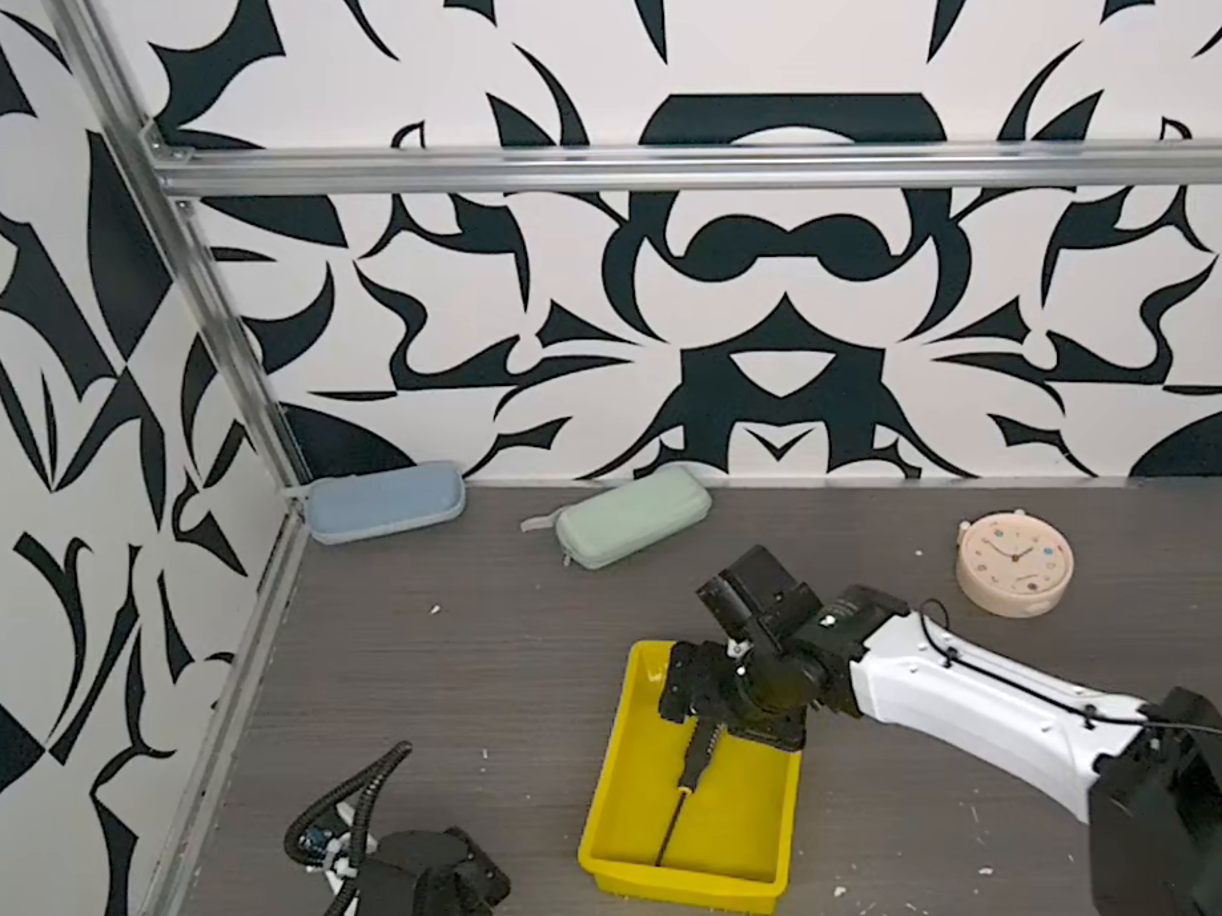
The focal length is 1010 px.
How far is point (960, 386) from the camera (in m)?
1.174
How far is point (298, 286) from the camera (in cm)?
106.9
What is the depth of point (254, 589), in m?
1.207
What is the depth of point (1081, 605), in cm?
112.2
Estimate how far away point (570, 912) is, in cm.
90.3
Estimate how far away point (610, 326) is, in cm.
111.6
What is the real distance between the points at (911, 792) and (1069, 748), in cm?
44.5
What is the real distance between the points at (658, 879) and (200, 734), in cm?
56.4
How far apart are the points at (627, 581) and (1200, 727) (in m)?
0.727
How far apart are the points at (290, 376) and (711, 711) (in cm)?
69.1
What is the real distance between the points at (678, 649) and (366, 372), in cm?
57.8
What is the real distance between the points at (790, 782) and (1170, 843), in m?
0.422
